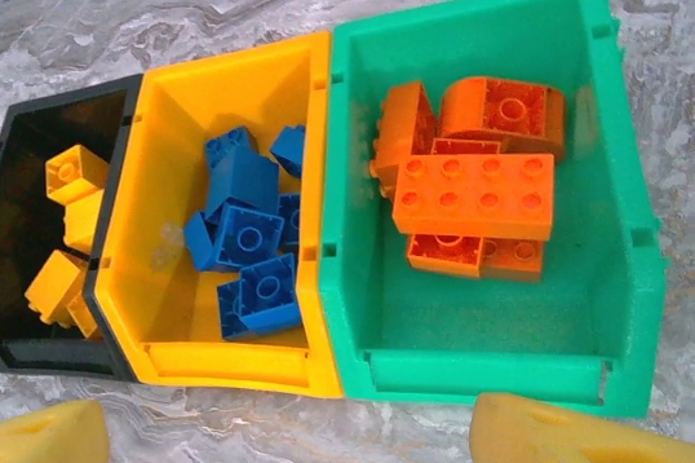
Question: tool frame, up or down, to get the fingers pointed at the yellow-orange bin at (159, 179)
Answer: Down.

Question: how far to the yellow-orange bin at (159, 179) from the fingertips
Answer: About 22.8cm.

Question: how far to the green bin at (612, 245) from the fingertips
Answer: About 15.8cm.

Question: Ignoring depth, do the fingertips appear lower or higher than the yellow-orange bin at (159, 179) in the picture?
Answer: Lower.

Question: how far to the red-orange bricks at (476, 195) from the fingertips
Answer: About 15.1cm.

